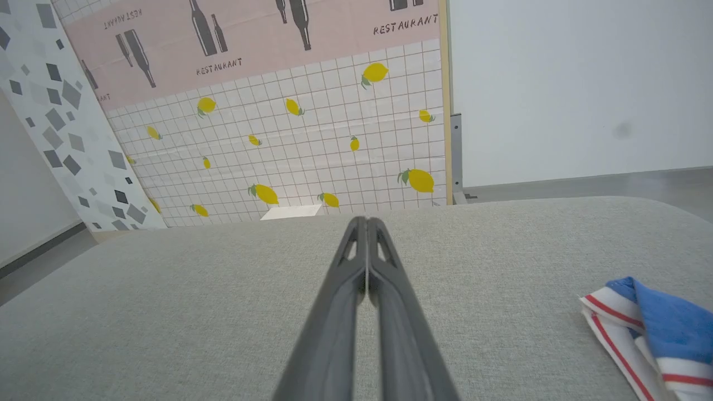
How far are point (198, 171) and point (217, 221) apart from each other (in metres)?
0.244

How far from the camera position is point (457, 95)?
3.186 feet

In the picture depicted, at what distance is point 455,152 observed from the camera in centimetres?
102.5

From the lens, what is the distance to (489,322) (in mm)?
233

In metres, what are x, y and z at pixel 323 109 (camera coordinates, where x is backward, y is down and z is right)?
(-0.888, -0.287, -0.106)

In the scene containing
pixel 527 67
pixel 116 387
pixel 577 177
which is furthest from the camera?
pixel 577 177

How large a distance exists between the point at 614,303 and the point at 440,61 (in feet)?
2.412

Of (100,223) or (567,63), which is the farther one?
(100,223)

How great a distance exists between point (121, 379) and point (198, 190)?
100.8 cm

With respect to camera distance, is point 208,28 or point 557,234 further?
point 208,28

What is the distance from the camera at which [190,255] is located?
1.400ft

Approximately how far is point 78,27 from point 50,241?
4.532 ft

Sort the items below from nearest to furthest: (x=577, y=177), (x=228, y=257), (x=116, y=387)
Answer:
(x=116, y=387) → (x=228, y=257) → (x=577, y=177)

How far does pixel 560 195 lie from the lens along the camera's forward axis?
1.049m

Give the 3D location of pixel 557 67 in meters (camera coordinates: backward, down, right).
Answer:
(-0.878, -0.428, 0.659)

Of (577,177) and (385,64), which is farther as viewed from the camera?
(577,177)

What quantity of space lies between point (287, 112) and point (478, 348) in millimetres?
869

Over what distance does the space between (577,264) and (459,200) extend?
2.383ft

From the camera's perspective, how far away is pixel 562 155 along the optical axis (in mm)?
994

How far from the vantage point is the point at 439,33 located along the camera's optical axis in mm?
738

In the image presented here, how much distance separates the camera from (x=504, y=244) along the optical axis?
0.325m

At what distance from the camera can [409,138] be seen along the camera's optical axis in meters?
0.877

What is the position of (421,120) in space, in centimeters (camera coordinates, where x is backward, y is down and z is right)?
(-84.5, -24.2, 20.1)
